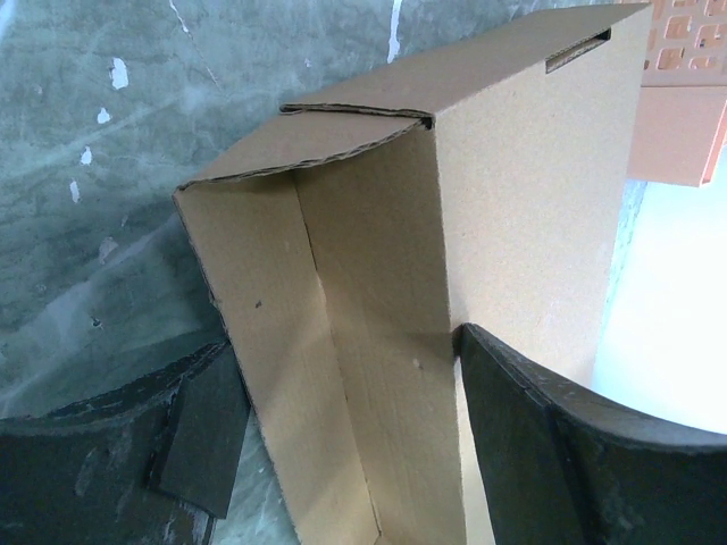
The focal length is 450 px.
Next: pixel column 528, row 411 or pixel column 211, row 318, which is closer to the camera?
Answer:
pixel column 528, row 411
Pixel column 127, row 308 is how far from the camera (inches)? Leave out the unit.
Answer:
4.9
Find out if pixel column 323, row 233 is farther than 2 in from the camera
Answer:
Yes.
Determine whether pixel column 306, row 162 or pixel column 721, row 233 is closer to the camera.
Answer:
pixel column 306, row 162
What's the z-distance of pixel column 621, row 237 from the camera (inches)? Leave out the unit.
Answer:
23.7
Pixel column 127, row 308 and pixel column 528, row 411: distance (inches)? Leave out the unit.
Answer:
4.2
